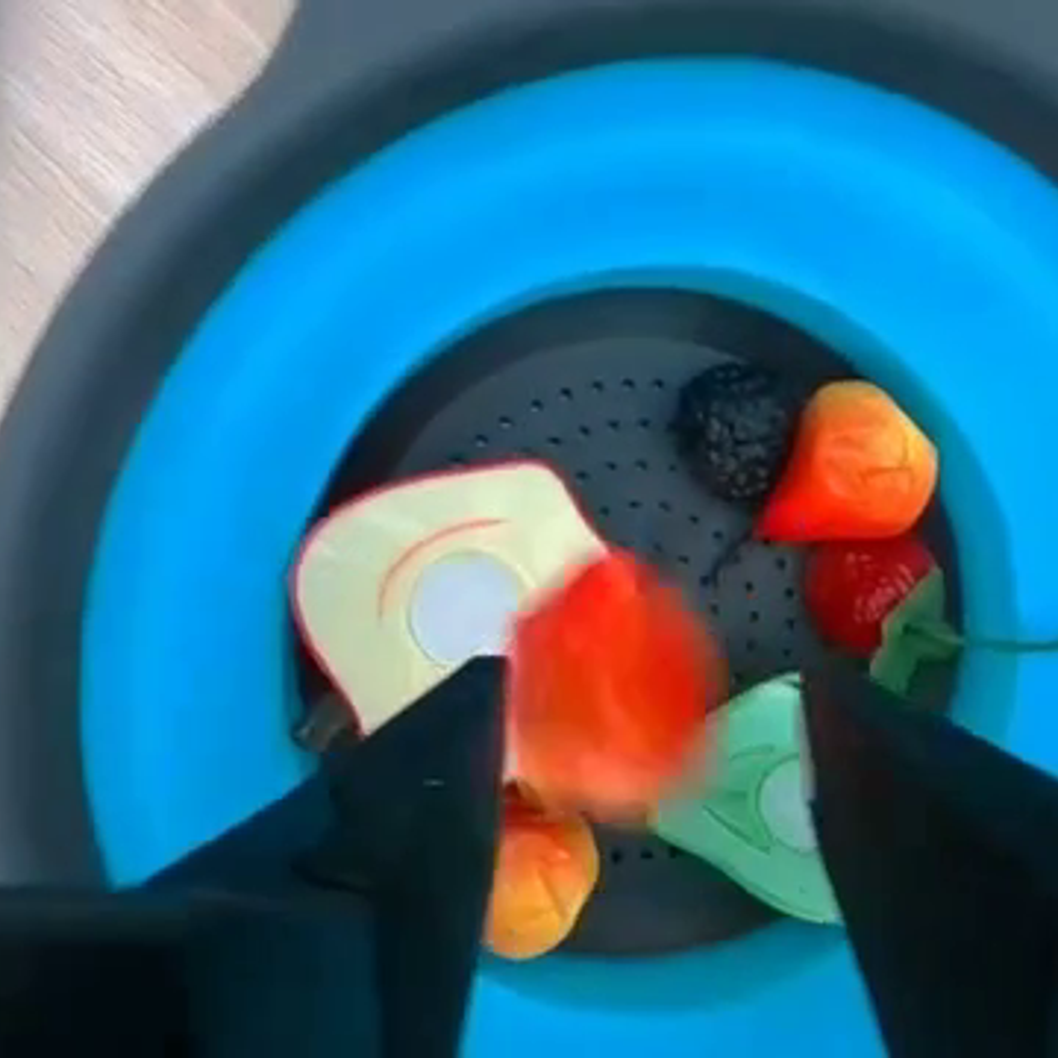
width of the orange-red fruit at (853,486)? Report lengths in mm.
27 mm
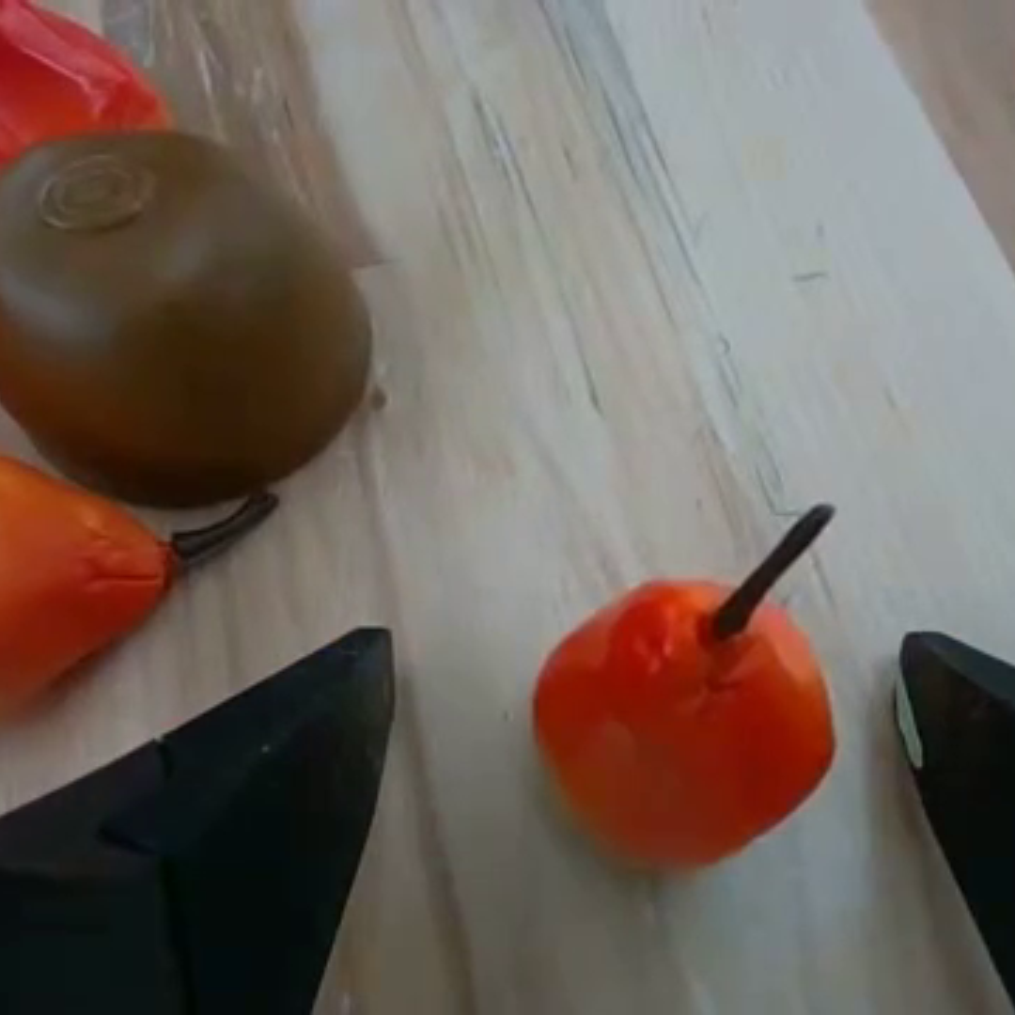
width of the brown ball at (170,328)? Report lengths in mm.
44 mm
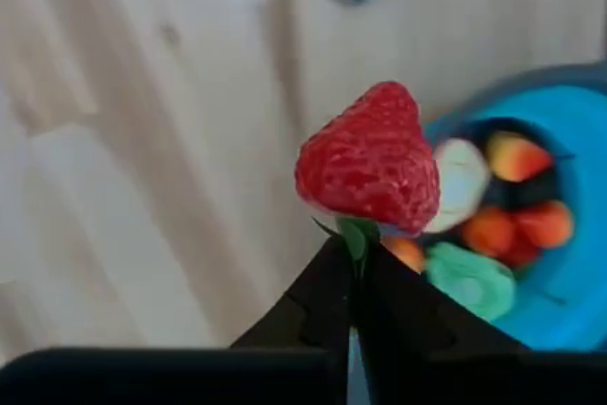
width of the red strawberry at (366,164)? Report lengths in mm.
27 mm
